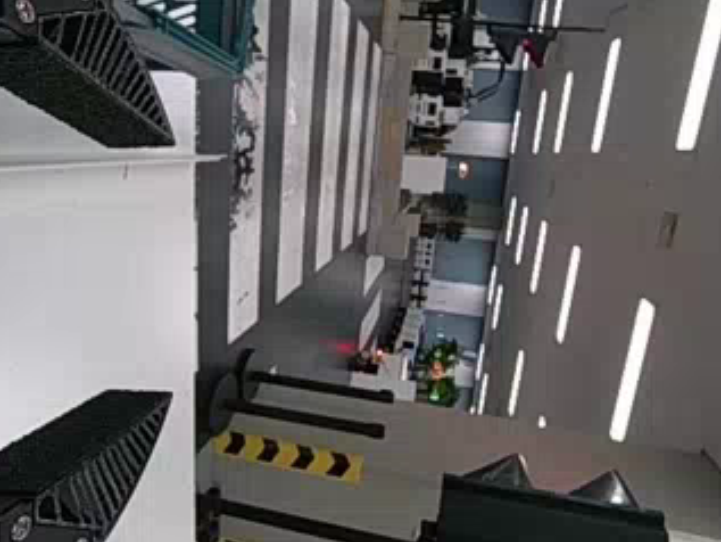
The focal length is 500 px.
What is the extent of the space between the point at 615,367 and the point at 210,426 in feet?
11.73

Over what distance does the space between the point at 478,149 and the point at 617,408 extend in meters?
11.12

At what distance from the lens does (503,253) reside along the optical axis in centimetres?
1294.1

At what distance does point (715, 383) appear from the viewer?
2875 millimetres

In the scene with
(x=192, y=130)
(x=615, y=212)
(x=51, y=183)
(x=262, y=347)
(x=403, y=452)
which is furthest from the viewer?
(x=615, y=212)

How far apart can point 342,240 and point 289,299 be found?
5.310 feet

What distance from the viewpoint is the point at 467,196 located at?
14445 mm

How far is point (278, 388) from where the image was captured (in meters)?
3.24

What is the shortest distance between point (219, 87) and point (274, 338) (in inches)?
69.45

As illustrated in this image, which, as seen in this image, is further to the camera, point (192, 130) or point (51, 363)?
point (192, 130)

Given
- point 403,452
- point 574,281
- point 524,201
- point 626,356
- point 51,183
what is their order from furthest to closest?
point 524,201 > point 574,281 > point 626,356 > point 403,452 > point 51,183

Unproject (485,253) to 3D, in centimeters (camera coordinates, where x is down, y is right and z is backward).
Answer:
(-50.1, 365.5, -1458.4)

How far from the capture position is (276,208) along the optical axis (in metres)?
3.08

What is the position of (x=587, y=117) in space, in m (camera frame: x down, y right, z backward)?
(-2.007, 2.963, -6.483)

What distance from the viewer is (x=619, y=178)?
16.365ft

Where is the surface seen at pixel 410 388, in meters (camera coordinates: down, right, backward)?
(1.599, 0.677, -6.757)

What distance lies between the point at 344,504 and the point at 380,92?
203.09 inches

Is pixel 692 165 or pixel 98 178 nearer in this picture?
pixel 98 178

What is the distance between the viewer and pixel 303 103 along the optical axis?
3343 mm

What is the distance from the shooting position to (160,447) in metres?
0.63

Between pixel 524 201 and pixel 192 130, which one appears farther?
pixel 524 201

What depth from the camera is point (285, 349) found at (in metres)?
3.70

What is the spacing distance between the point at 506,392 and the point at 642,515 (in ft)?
27.96
